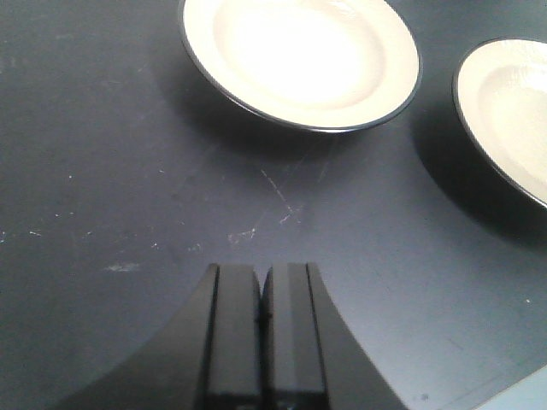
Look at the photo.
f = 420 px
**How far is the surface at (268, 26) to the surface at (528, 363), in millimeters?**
~355 millimeters

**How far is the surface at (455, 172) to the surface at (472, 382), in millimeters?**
~186 millimeters

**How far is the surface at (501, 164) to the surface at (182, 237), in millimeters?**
~265 millimeters

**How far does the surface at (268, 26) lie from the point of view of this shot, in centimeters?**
~40.4 centimeters

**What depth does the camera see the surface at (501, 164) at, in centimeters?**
~35.2 centimeters

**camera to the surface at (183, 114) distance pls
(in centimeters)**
~37.7 centimeters

